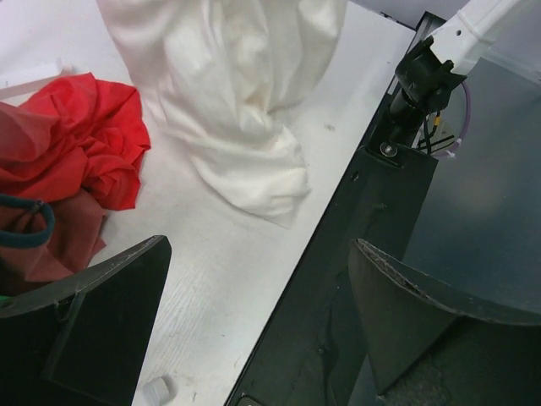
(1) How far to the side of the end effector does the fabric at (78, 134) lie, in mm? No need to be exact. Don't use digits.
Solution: two hundred forty-seven millimetres to the left
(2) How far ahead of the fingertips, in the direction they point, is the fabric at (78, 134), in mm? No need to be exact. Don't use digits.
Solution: two hundred fifty-nine millimetres
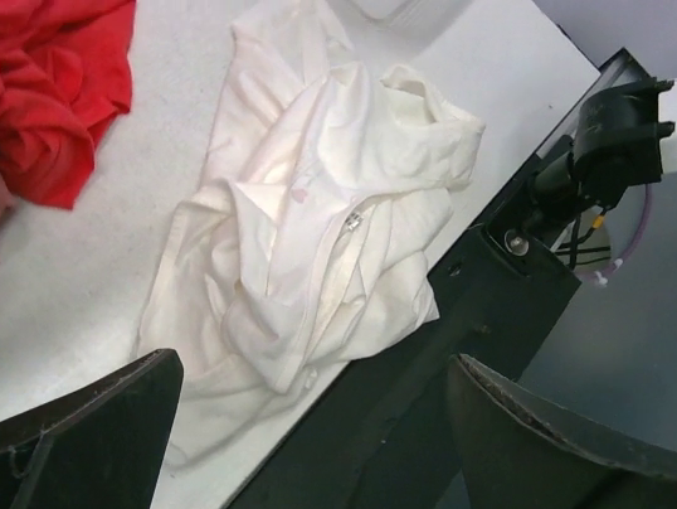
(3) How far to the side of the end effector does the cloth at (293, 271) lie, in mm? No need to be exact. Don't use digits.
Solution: twenty millimetres to the left
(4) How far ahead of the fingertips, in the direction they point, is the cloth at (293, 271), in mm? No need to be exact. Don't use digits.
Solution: one hundred forty-three millimetres
